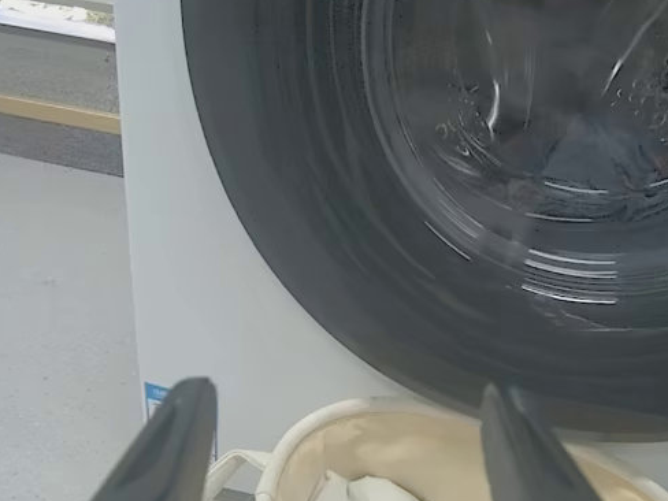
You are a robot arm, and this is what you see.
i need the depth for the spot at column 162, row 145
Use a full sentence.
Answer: The distance between the lens and the spot at column 162, row 145 is 47.1 cm.
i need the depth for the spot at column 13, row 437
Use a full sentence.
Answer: The distance between the lens and the spot at column 13, row 437 is 73.8 cm.
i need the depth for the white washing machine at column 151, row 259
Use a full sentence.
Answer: The distance between the lens and the white washing machine at column 151, row 259 is 52.8 cm.
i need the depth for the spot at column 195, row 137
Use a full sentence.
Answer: The distance between the lens and the spot at column 195, row 137 is 45.9 cm.
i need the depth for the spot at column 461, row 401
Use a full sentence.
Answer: The distance between the lens and the spot at column 461, row 401 is 47.3 cm.
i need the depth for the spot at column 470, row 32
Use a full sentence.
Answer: The distance between the lens and the spot at column 470, row 32 is 42.2 cm.
